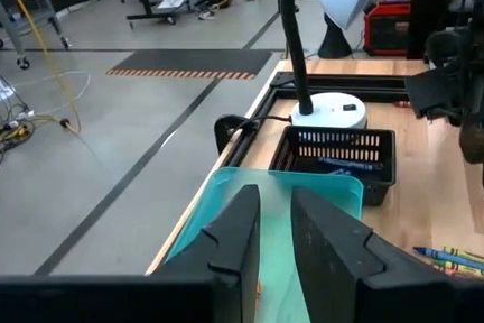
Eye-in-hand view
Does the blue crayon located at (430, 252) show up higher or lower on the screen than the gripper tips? lower
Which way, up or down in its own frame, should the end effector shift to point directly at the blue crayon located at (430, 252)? down
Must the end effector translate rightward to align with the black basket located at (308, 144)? yep
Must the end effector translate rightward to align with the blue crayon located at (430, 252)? yep
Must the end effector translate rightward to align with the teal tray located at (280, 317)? yep
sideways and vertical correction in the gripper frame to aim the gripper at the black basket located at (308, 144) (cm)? 8.7 to the right; 14.0 down
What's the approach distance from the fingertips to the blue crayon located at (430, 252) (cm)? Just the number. 23.0
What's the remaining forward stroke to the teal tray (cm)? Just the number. 18.5
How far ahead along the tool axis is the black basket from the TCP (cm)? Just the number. 41.7
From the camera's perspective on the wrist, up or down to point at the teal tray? down
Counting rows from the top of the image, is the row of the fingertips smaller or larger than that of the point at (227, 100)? larger
